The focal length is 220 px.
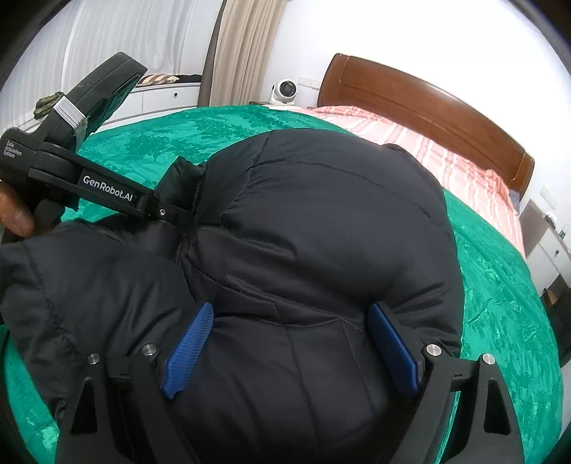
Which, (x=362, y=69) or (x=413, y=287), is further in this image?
(x=362, y=69)

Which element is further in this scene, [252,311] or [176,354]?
[252,311]

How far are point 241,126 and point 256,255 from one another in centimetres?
55.6

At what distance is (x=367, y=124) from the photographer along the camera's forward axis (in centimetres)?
121.2

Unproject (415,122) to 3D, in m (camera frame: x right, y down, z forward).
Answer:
(0.951, -0.896, 1.271)

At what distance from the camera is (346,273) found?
102 millimetres

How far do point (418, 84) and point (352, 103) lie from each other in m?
0.589

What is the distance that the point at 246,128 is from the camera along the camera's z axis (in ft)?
1.750

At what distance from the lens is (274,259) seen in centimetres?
10.4

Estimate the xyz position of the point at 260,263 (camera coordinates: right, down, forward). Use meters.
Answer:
(-0.014, 0.010, 0.106)

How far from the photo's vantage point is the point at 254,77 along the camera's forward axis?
1.808m

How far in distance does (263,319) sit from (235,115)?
2.338ft

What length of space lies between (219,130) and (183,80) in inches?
66.73

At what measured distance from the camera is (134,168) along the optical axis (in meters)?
0.291

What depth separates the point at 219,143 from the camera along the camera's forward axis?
0.428 metres

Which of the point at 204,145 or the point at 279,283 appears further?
the point at 204,145

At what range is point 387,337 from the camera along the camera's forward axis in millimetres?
84
